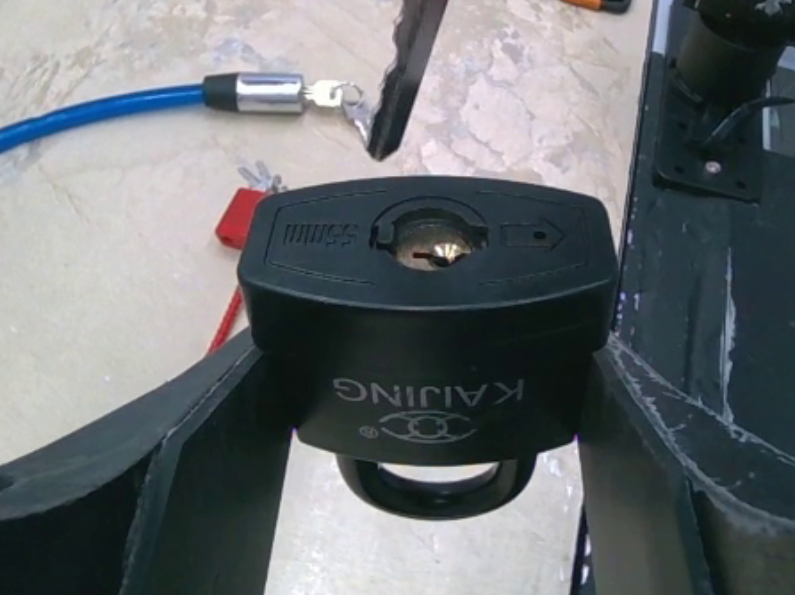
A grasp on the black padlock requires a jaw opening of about 2.1 inches.
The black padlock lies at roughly 4.3 inches from the camera.
